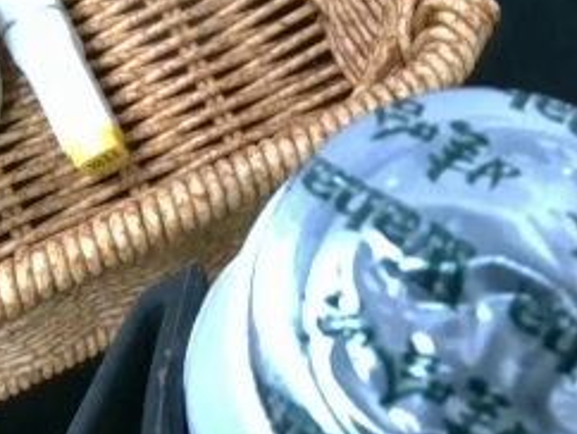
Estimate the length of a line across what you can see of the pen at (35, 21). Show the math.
Physical span ≈ 1.6 cm
Edge pixels: (3, 38), (62, 8)
Span in the image = √((62 - 3)² + (38 - 8)²) = 66 px
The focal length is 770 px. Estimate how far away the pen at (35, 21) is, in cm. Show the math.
Depth = focal length · physical span / span in the image = 770 · 1.6 / 66 = 18.7 cm
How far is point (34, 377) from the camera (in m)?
0.18
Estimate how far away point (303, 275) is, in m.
0.07
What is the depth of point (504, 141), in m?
0.07
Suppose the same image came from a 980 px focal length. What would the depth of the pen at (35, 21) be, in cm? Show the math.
Depth = focal length · physical span / span in the image = 980 · 1.6 / 66 = 23.8 cm
